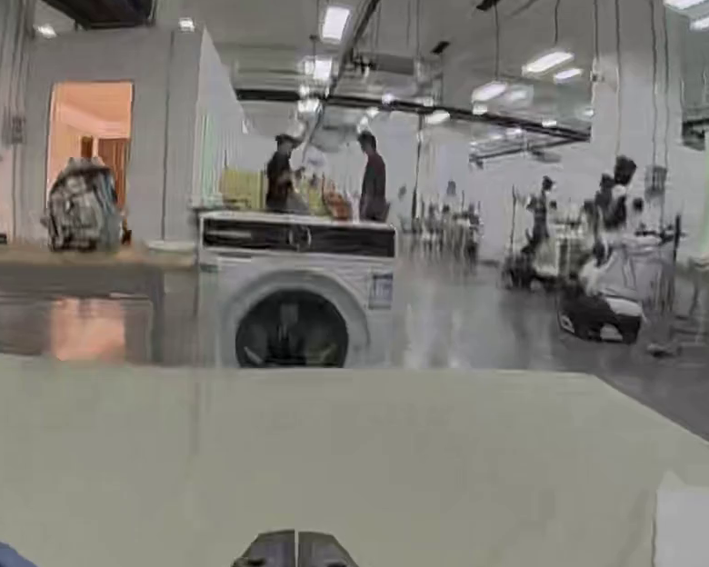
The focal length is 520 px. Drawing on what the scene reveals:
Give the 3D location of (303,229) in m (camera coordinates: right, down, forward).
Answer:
(-0.148, -0.158, 1.495)

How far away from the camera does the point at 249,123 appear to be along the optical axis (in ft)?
25.80

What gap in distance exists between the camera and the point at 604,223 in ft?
13.75

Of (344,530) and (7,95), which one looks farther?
(7,95)

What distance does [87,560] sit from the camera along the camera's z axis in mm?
386

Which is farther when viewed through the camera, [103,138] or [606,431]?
[103,138]

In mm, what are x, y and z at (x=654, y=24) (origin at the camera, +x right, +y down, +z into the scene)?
(4166, -3525, 5820)

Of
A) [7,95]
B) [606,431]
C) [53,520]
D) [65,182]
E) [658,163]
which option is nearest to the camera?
[53,520]

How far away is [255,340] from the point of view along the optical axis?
1.58m

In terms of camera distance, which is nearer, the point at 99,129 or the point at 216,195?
the point at 99,129

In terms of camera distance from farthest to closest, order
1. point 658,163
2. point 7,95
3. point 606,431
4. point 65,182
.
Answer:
point 658,163 → point 7,95 → point 65,182 → point 606,431

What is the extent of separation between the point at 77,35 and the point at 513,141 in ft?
20.72

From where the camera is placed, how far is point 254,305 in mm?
1528

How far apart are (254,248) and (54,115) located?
6.06 m

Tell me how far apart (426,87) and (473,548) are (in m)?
8.34

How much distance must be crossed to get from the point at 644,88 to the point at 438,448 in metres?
7.06

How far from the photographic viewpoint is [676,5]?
430.4 cm

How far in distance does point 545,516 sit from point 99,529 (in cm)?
49.1

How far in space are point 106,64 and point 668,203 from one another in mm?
7493

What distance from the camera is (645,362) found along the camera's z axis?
361.0 cm

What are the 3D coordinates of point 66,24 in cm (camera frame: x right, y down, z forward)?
(-367.5, -350.4, 555.6)

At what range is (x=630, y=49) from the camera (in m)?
5.91

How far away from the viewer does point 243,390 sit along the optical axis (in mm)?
872
